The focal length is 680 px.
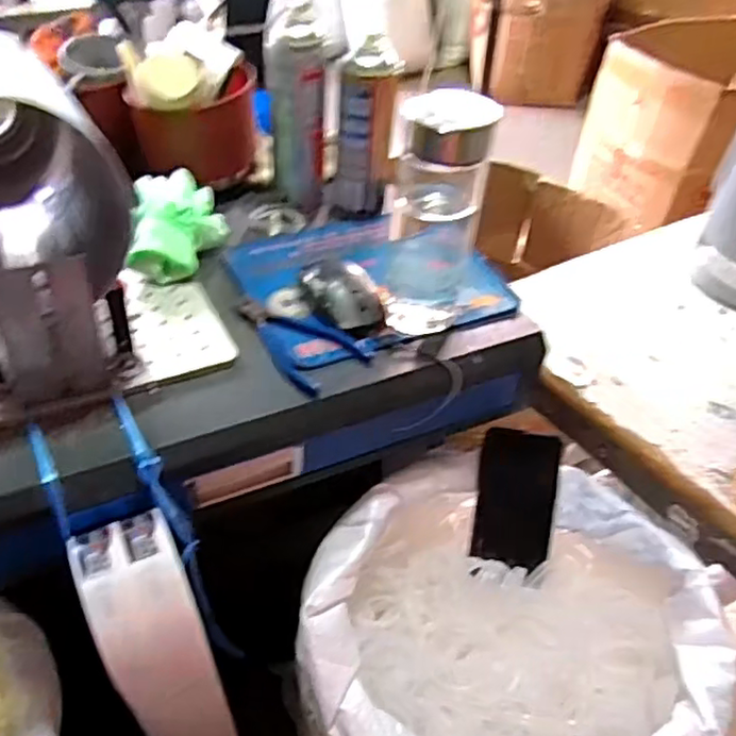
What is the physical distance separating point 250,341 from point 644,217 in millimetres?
1773

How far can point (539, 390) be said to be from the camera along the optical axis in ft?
2.51

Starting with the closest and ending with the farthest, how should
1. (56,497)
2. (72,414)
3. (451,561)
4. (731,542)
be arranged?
(56,497) → (72,414) → (731,542) → (451,561)

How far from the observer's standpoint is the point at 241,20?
103.0cm

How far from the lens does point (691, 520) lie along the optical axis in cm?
65.7

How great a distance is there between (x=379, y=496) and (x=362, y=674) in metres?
0.17

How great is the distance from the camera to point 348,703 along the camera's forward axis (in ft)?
1.85

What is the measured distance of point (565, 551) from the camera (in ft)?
2.38

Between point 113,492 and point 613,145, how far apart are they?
6.519 feet

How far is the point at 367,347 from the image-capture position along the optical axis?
0.65 m

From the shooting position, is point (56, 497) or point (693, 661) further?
point (693, 661)

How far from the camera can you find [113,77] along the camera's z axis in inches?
30.89

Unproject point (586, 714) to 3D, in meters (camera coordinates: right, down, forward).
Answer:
(0.202, 0.321, 0.609)

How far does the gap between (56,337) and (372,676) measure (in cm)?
41.1

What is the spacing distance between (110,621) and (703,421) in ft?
1.97

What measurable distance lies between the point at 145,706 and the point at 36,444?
8.73 inches

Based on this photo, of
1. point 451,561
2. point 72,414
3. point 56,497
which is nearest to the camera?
point 56,497

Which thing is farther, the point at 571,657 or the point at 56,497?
the point at 571,657

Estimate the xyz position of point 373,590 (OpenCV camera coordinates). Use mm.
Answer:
(6, 239, 705)

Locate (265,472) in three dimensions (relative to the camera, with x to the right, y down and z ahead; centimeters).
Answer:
(-9.3, 9.5, 60.0)

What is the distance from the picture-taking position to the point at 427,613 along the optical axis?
0.70 metres

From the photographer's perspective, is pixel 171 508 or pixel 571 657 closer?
pixel 171 508

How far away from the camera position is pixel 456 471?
0.71 metres
